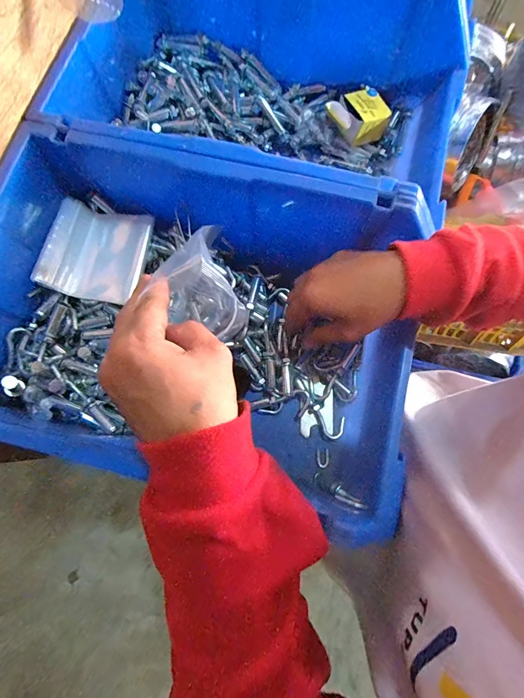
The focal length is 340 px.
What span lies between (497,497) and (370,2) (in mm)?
542

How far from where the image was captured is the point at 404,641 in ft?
0.811

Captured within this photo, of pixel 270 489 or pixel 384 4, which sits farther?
pixel 384 4

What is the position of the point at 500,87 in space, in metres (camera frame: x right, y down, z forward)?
(0.419, -0.460, 0.601)

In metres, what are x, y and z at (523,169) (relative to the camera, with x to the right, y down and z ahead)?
(0.542, -0.373, 0.710)

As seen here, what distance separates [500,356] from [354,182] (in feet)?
2.020

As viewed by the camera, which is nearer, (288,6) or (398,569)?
(398,569)

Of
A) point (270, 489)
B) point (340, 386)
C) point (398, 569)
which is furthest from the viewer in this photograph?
point (340, 386)

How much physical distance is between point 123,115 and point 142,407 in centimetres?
43.2

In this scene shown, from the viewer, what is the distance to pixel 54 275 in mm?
375

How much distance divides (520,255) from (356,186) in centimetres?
14.9

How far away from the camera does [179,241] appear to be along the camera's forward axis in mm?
404

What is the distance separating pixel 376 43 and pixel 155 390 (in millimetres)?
528

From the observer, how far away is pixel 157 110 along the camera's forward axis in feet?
1.502

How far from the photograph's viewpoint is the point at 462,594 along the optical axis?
21.4 cm

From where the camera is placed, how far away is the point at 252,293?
1.392ft

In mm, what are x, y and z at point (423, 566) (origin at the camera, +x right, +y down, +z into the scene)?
(126, 169, 267)

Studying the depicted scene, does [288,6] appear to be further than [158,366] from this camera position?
Yes

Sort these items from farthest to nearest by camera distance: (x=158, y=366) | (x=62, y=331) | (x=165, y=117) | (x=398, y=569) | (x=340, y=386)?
(x=165, y=117), (x=340, y=386), (x=62, y=331), (x=398, y=569), (x=158, y=366)

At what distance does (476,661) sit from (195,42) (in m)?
0.699

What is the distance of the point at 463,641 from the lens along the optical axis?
0.646 feet

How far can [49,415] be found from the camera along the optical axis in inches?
14.17

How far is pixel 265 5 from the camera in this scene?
43.8 cm
